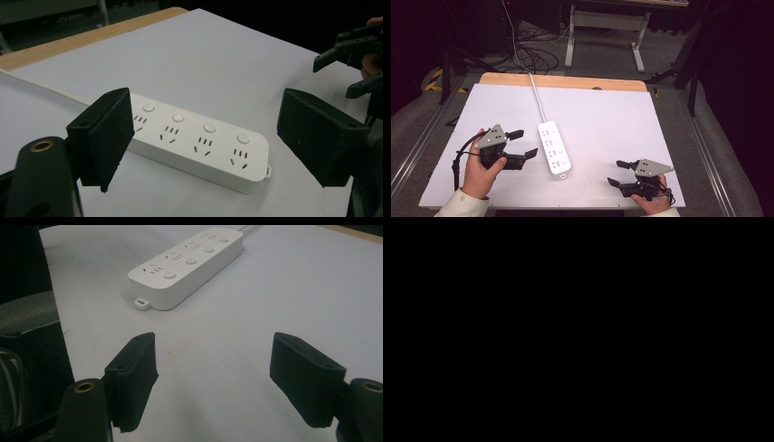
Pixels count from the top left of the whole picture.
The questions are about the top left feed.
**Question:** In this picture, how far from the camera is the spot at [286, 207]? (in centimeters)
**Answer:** 21.3

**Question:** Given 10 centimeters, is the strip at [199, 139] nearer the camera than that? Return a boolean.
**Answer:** False

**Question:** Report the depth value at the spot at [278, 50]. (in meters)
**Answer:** 0.480

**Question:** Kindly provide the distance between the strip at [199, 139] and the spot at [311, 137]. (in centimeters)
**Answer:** 15.6

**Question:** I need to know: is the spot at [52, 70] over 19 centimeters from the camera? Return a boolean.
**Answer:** True

